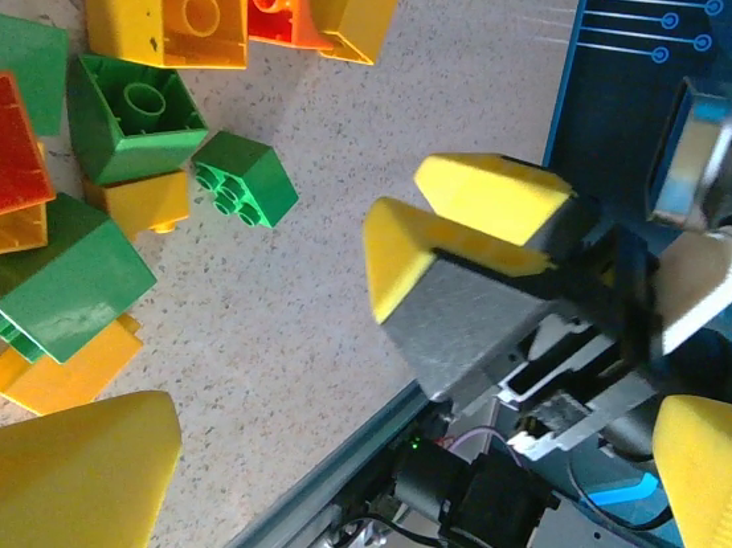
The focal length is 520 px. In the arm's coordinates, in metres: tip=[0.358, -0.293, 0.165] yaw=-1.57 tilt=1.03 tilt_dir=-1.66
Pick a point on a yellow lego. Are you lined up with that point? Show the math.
Yellow lego: at (164, 5)
Where the gripper would land, going straight down: (49, 229)
Offset right in the picture ≈ 0.044 m
Offset up in the picture ≈ 0.057 m
Picture right, in the arm's axes = (cos(yaw), sin(yaw)) = (cos(-1.57), sin(-1.57)) = (0.001, -1.000)
Picture up, in the arm's axes = (-sin(yaw), cos(yaw)) = (1.000, 0.001)
Move = offset right · picture right + offset up · picture up = 0.044 · (0.001, -1.000) + 0.057 · (1.000, 0.001) = (0.057, -0.044) m
Goal = tip + move = (0.358, -0.293) + (0.057, -0.044) = (0.415, -0.337) m
Length of the move = √(0.057² + (-0.044)²) = 0.072 m
Lined up (within 0.02 m)? 0.072 ≥ 0.02, so no
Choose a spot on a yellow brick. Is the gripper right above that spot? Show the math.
Yellow brick: at (44, 385)
Where the gripper would land, going straight down: (49, 229)
Offset right in the picture ≈ -0.018 m
Offset up in the picture ≈ -0.057 m
Picture right, in the arm's axes = (cos(yaw), sin(yaw)) = (cos(-1.57), sin(-1.57)) = (0.001, -1.000)
Picture up, in the arm's axes = (-sin(yaw), cos(yaw)) = (1.000, 0.001)
Move = offset right · picture right + offset up · picture up = -0.018 · (0.001, -1.000) + (-0.057) · (1.000, 0.001) = (-0.057, 0.018) m
Goal = tip + move = (0.358, -0.293) + (-0.057, 0.018) = (0.301, -0.275) m
Length of the move = √((-0.057)² + 0.018²) = 0.060 m
Lined up (within 0.02 m)? 0.060 ≥ 0.02, so no
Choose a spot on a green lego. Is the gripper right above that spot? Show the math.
Green lego: at (241, 170)
Where the gripper would land, going straight down: (49, 229)
Offset right in the picture ≈ 0.068 m
Offset up in the picture ≈ -0.007 m, after correcting for the viewing angle (in raw pixels, the point is above the landing spot)
Picture right, in the arm's axes = (cos(yaw), sin(yaw)) = (cos(-1.57), sin(-1.57)) = (0.001, -1.000)
Picture up, in the arm's axes = (-sin(yaw), cos(yaw)) = (1.000, 0.001)
Move = offset right · picture right + offset up · picture up = 0.068 · (0.001, -1.000) + (-0.007) · (1.000, 0.001) = (-0.007, -0.068) m
Goal = tip + move = (0.358, -0.293) + (-0.007, -0.068) = (0.351, -0.361) m
Length of the move = √((-0.007)² + (-0.068)²) = 0.068 m
Lined up (within 0.02 m)? 0.068 ≥ 0.02, so no
